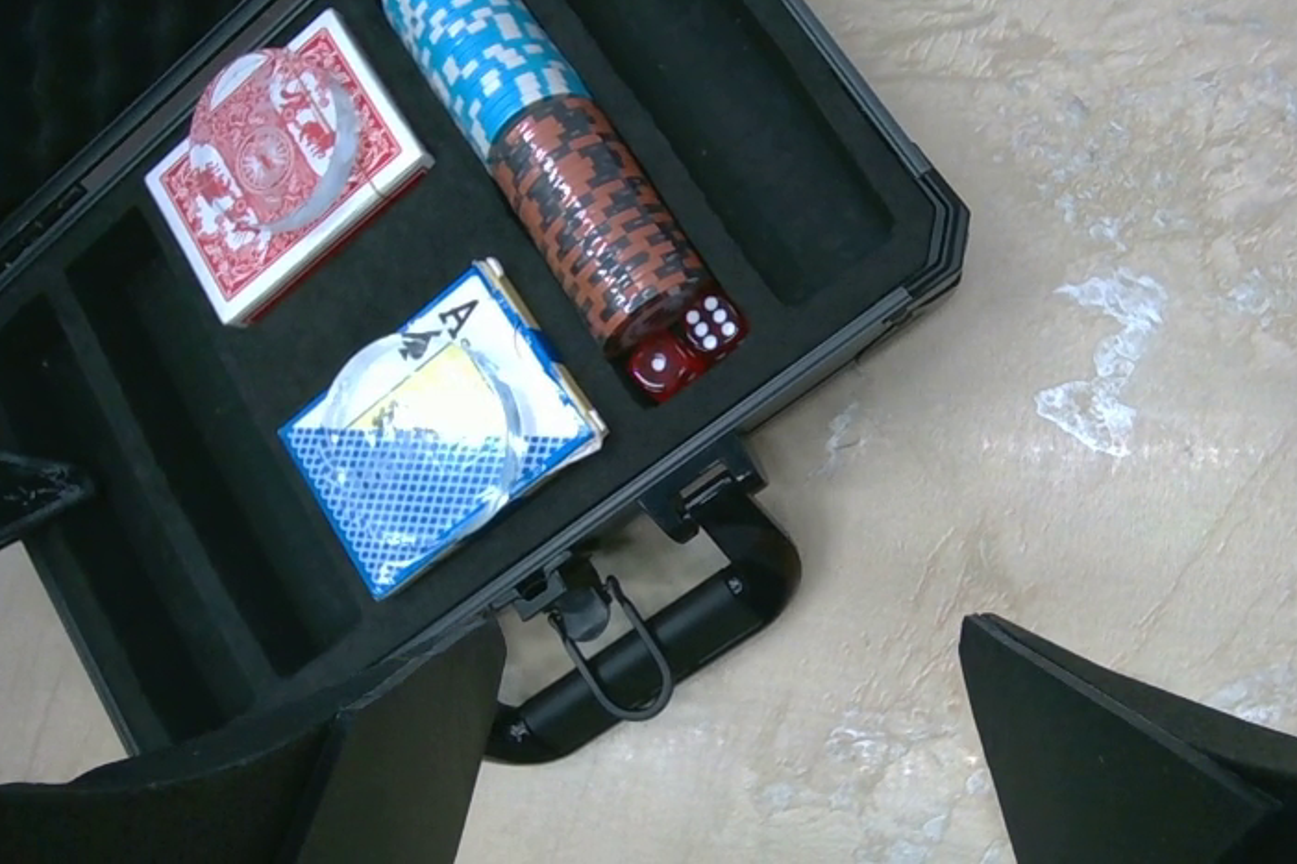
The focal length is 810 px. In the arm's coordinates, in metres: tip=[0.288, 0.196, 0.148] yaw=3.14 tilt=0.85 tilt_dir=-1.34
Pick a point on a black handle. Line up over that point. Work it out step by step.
Black handle: pixel (737, 600)
Spot straight below the gripper: (833, 564)
Error right in the image ≈ -0.028 m
Error up in the image ≈ -0.010 m
Image right, in the arm's axes = (cos(yaw), sin(yaw)) = (cos(3.14), sin(3.14)) = (-1.000, 0.002)
Image up, in the arm's axes = (-sin(yaw), cos(yaw)) = (-0.002, -1.000)
Move = error right × image right + error up × image up = -0.028 × (-1.000, 0.002) + (-0.010) × (-0.002, -1.000) = (0.028, 0.010) m
Target = tip + move = (0.288, 0.196) + (0.028, 0.010) = (0.316, 0.206) m
Length of the move = √(0.028² + 0.010²) = 0.030 m
Lined up before moving (within 0.02 m)? 0.030 ≥ 0.02, so no
